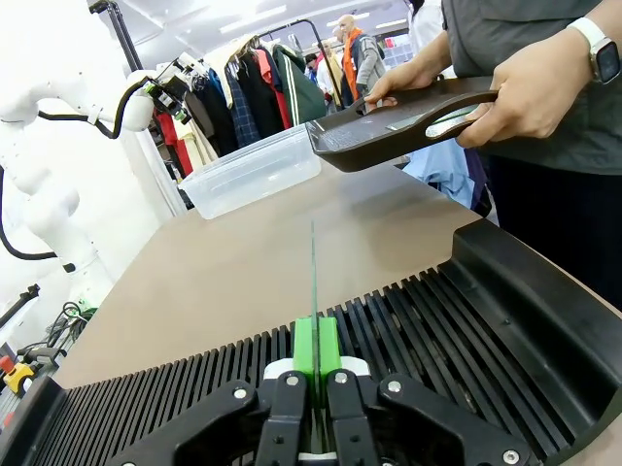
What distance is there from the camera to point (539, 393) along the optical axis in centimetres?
14.3

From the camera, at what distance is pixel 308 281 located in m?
0.367

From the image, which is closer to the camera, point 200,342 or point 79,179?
point 200,342

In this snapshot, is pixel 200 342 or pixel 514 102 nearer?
pixel 514 102

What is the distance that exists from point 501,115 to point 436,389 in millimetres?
244

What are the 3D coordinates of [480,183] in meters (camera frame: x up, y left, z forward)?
(0.356, -1.041, 1.978)

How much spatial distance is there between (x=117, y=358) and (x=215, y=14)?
4697 mm

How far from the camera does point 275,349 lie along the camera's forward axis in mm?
254

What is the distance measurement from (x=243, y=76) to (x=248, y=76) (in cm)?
3.0

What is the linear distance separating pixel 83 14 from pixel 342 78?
110.71 inches

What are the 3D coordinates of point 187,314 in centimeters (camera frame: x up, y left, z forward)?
(-8.8, 15.1, 40.0)

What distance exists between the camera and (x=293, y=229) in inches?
20.71

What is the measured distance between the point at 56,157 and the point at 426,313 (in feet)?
7.313

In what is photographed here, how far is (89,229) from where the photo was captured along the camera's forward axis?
6.057 feet

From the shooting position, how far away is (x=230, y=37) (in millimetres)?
5070

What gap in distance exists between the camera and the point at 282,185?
0.761m

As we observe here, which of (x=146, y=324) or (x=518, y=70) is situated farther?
(x=146, y=324)

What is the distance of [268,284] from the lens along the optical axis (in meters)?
0.392

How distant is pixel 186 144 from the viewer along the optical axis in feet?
6.277

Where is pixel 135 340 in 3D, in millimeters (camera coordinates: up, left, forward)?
(-122, 219, 386)

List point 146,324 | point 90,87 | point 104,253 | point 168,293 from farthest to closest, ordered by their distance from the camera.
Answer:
point 104,253 > point 90,87 > point 168,293 > point 146,324

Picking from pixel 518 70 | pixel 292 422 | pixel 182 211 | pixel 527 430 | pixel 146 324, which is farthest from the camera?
pixel 182 211

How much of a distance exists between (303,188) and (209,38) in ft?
16.984
